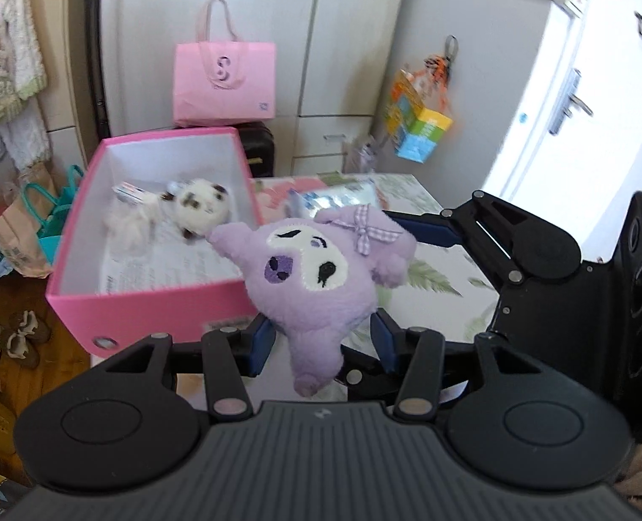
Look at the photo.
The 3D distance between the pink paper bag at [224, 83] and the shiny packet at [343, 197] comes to 652 mm.
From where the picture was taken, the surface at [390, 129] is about 994 mm away.
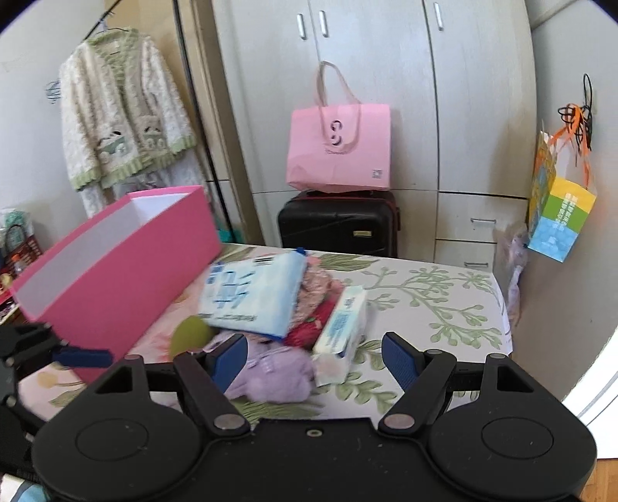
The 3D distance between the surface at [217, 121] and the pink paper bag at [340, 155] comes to 641 mm.
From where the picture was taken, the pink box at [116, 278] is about 256 mm away.
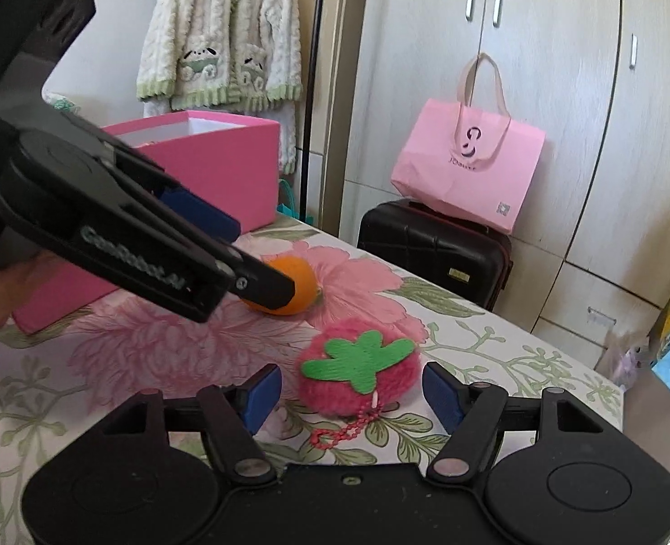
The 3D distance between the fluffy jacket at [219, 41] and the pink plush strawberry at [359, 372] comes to 1066 mm.
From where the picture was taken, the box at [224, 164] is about 278 mm away.
